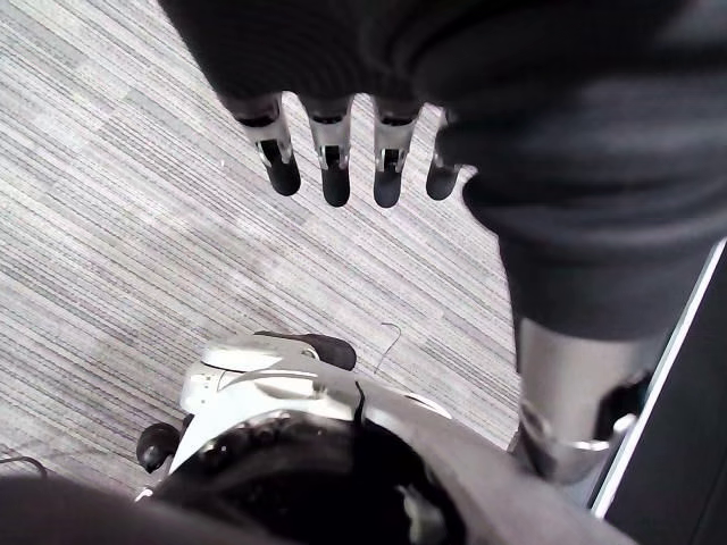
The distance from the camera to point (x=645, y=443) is 0.588 m.
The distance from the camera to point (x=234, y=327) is 0.574 m.
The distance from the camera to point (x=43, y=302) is 0.514 m.
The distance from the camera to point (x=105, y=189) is 0.539 m.
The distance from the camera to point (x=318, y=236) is 0.614 m.
